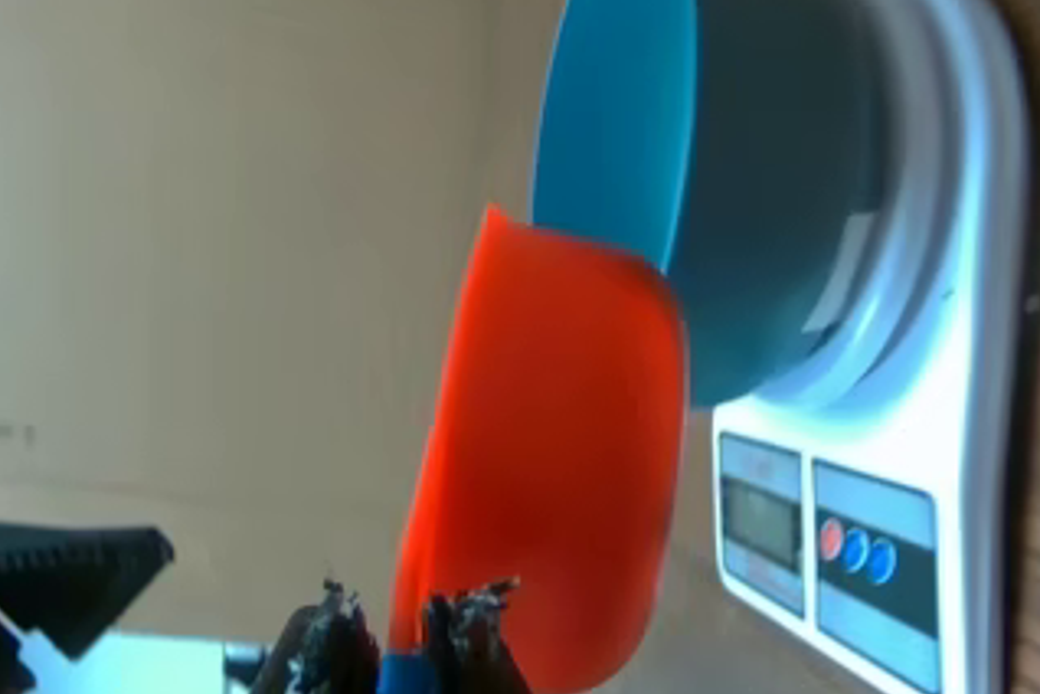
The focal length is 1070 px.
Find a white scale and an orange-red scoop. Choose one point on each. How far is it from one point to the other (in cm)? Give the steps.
White scale: at (861, 450), depth ≈ 31.4 cm
Orange-red scoop: at (554, 443), depth ≈ 12.0 cm
Offset in the image plane ≈ 11.9 cm
Depth offset = 31.4 − 12.0 = 19.4 cm
Total distance = √(offset in the image plane² + depth offset²) = √(11.9² + 19.4²) = 22.8 cm
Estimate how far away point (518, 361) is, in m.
0.122
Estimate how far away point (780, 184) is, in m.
0.264
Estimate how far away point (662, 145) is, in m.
0.407
